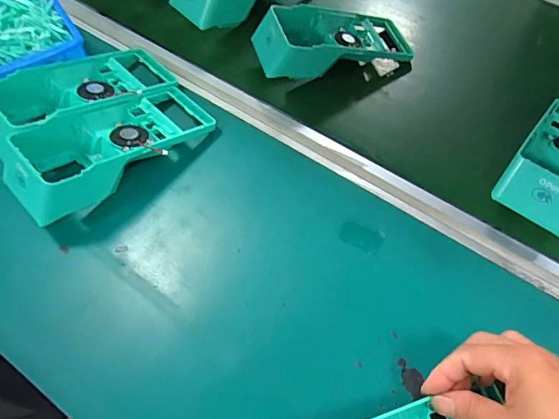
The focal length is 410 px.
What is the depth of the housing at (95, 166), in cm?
40.7
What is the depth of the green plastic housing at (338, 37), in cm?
51.0
